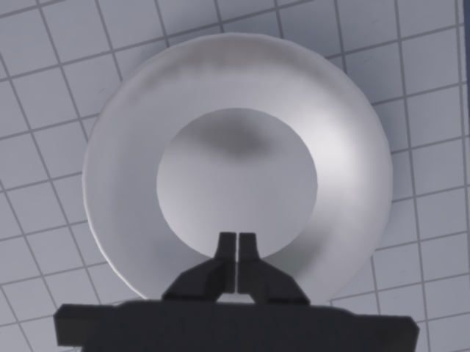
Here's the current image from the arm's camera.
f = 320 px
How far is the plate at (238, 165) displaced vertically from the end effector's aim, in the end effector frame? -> Approximately 1.2 cm up.
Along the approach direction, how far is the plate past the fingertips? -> Looks like 9.9 cm.
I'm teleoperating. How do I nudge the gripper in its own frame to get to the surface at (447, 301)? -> It's 16.9 cm to the right, 10.2 cm down and 10.4 cm forward.
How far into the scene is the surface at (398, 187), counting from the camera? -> That's 23.6 cm.
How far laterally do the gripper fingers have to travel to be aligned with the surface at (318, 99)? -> It comes to 5.0 cm to the right.
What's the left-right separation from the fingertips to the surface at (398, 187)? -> Best guess: 11.6 cm to the right.
